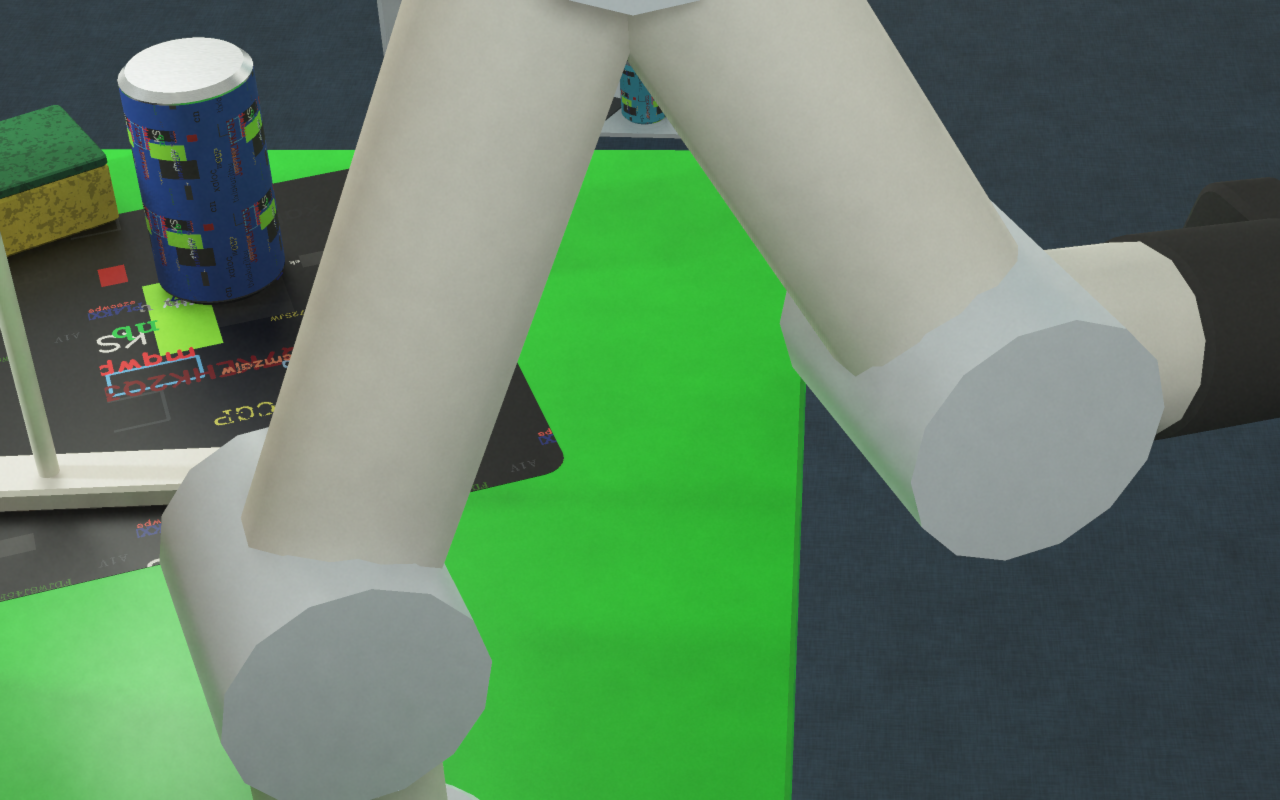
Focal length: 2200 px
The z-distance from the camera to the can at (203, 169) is 107.7 centimeters.
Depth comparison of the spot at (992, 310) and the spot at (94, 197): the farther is the spot at (94, 197).
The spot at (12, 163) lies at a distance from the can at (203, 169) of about 15.5 centimeters.
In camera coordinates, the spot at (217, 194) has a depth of 108.7 centimeters.
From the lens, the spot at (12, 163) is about 117.4 centimeters away.
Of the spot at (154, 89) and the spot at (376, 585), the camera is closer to the spot at (376, 585).
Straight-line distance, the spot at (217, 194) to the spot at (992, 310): 56.1 centimeters.
